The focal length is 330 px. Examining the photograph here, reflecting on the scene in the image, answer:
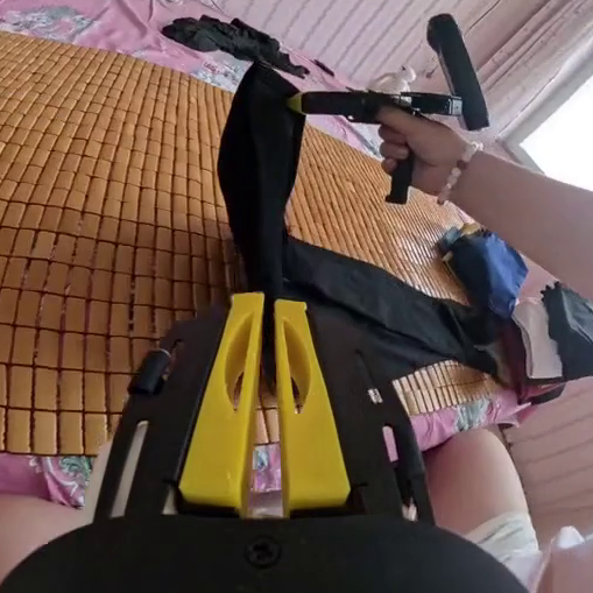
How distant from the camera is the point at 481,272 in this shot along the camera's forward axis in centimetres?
112.9

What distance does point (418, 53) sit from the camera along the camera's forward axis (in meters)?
2.273

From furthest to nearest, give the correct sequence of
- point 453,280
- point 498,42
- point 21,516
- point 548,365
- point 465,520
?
point 498,42
point 453,280
point 548,365
point 465,520
point 21,516

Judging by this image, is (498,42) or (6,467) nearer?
(6,467)

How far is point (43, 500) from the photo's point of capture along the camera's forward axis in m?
0.274

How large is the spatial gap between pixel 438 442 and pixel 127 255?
80.8cm

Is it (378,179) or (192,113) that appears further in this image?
(378,179)

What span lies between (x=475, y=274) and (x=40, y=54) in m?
1.616

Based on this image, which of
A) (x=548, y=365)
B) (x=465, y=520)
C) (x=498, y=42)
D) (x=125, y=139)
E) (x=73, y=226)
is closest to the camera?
(x=73, y=226)

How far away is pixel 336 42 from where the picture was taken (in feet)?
7.019

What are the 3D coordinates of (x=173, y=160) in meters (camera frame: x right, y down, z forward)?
(-0.269, -0.301, 0.653)

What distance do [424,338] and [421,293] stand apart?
0.165 meters

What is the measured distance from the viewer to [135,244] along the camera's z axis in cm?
49.8

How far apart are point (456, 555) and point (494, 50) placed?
3621 millimetres

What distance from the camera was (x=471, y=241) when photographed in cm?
117.4

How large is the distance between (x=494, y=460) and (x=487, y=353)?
44.9 cm

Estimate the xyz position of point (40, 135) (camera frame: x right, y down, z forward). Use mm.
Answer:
(-505, -322, 480)

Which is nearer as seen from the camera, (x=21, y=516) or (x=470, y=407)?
(x=21, y=516)

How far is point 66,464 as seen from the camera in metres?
0.297

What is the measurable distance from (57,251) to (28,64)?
669 millimetres

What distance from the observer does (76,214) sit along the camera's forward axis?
45.0 centimetres

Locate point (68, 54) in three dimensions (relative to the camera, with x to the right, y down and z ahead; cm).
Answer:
(-65.8, -71.7, 65.4)

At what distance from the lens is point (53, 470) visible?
0.934 feet
